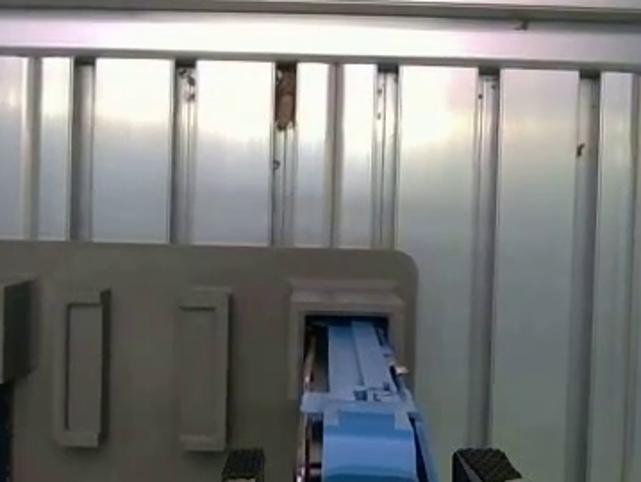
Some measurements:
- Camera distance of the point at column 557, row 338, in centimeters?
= 28.1
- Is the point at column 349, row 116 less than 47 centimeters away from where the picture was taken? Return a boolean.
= True
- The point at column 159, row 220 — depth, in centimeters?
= 27.8
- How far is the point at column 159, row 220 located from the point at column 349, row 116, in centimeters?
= 8.5
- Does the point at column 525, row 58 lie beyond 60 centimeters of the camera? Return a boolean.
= False
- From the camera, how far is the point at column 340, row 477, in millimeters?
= 120
